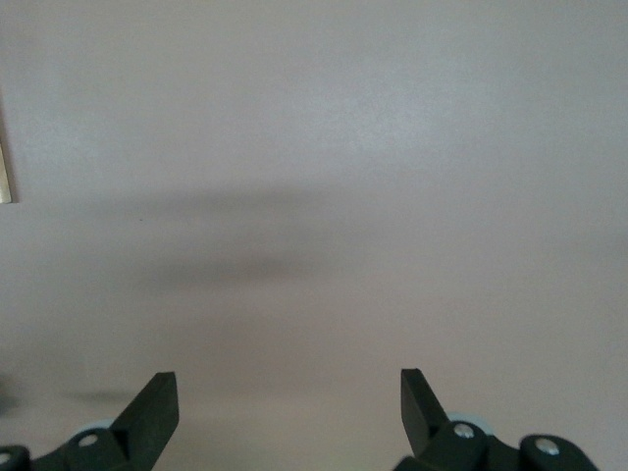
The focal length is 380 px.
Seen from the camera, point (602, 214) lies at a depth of 534 mm.
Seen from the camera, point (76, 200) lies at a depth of 543 mm.
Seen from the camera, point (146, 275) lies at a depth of 568 mm.
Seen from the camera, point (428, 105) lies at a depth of 506 mm.
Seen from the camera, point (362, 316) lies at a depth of 577 mm.
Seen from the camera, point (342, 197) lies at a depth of 536 mm.
